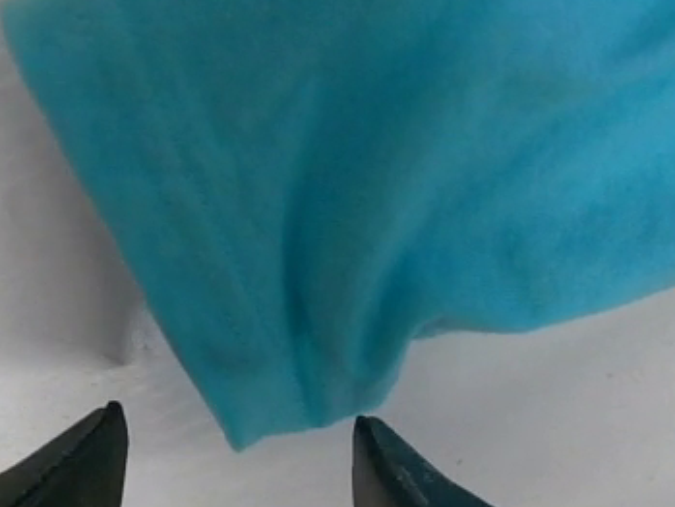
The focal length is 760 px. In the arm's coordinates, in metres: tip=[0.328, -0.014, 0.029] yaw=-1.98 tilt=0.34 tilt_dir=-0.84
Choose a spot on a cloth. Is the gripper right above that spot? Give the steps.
Cloth: pixel (372, 111)
Going straight down, the gripper lands at: (230, 384)
Error right in the image: about 0.026 m
Error up in the image: about 0.057 m
Image right, in the arm's axes = (cos(yaw), sin(yaw)) = (cos(-1.98), sin(-1.98)) = (-0.398, -0.917)
Image up, in the arm's axes = (-sin(yaw), cos(yaw)) = (0.917, -0.398)
Move = error right * image right + error up * image up = 0.026 * (-0.398, -0.917) + 0.057 * (0.917, -0.398) = (0.042, -0.047) m
New position = tip + move = (0.328, -0.014) + (0.042, -0.047) = (0.370, -0.061) m
Length of the move = sqrt(0.042^2 + (-0.047)^2) = 0.063 m
Lined up (within 0.02 m)? 0.063 >= 0.02, so no
